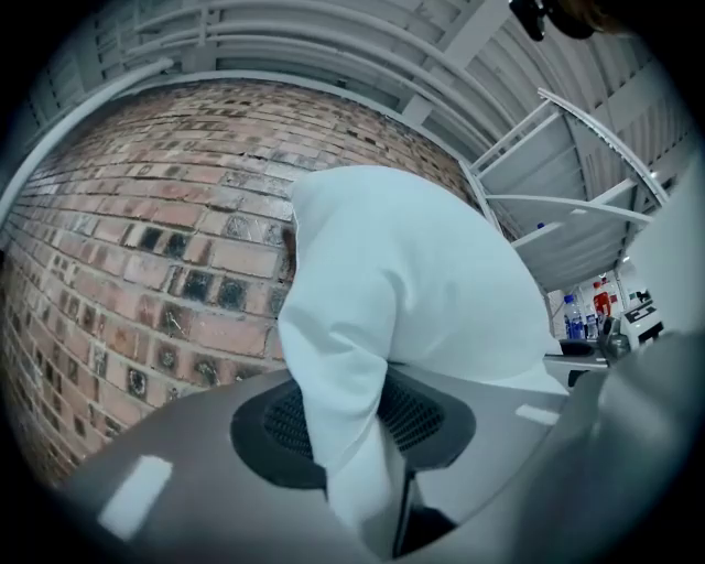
(1) What distance separates the point at (x=479, y=207) from the camera?
1. 250 millimetres
2. 430 millimetres
3. 740 millimetres
Solution: 3
(2) What distance separates the point at (x=253, y=183) from the camera?
1. 491 millimetres
2. 1316 millimetres
3. 300 millimetres
4. 804 millimetres
Solution: 3
(3) What distance separates the point at (x=253, y=145) from the camera?
1. 336 millimetres
2. 197 millimetres
3. 68 millimetres
4. 115 millimetres
Solution: 1
(4) What distance separates the point at (x=226, y=202) from the camera?
1. 127 millimetres
2. 88 millimetres
3. 183 millimetres
4. 265 millimetres
Solution: 4
(5) What distance separates the point at (x=272, y=249) from the camera?
1. 459 millimetres
2. 273 millimetres
3. 96 millimetres
4. 162 millimetres
Solution: 2
(6) What distance separates the point at (x=227, y=292) from the camera?
1. 224 millimetres
2. 142 millimetres
Solution: 1
(7) Estimate how far the point at (x=253, y=145) lies from the point at (x=479, y=207) in the physical scene.
1. 2224 millimetres
2. 1051 millimetres
Solution: 2
